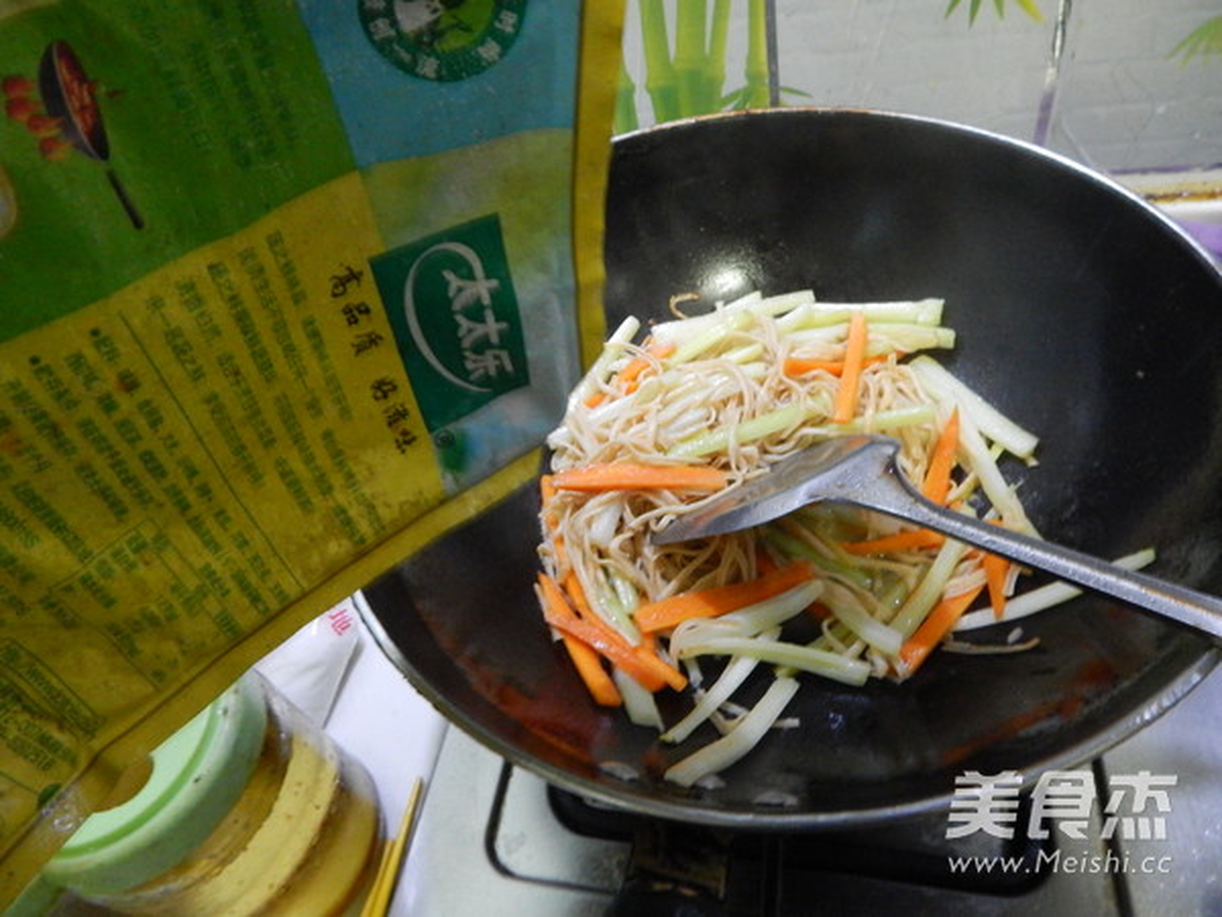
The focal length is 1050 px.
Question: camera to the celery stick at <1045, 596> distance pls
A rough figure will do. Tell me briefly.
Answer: It's about 385 mm away.

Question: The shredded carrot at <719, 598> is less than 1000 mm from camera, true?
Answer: yep

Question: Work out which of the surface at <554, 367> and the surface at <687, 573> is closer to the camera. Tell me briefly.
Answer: Should be the surface at <554, 367>.

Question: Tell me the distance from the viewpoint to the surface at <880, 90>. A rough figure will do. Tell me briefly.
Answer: 559 mm.

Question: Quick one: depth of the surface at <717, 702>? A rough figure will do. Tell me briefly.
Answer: 384 mm, roughly.

